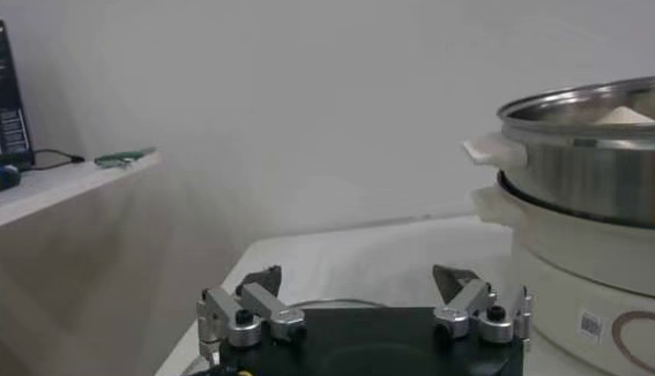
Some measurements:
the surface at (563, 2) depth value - 57 cm
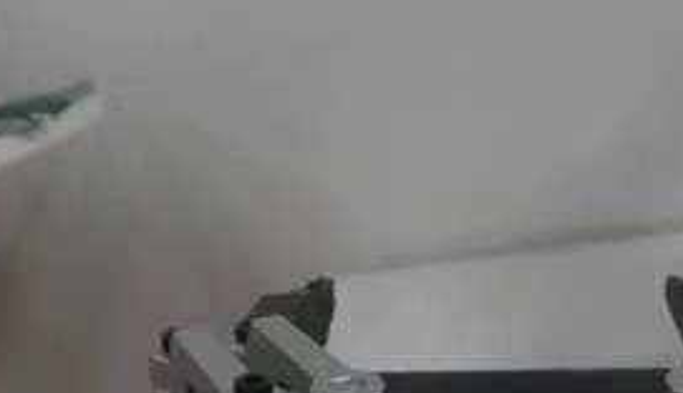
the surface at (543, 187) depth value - 69 cm
